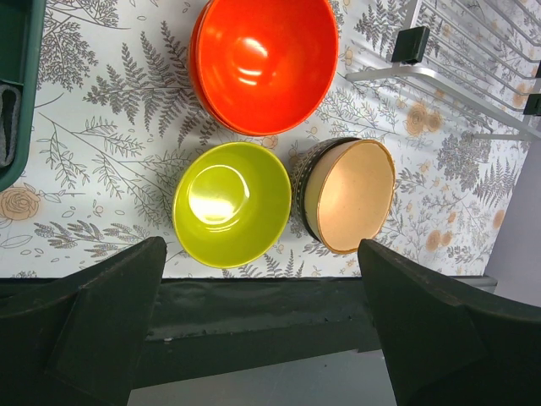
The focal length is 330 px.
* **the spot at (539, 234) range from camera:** 66.4 centimeters
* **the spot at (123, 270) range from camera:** 10.8 centimeters
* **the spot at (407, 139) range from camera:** 45.6 centimeters
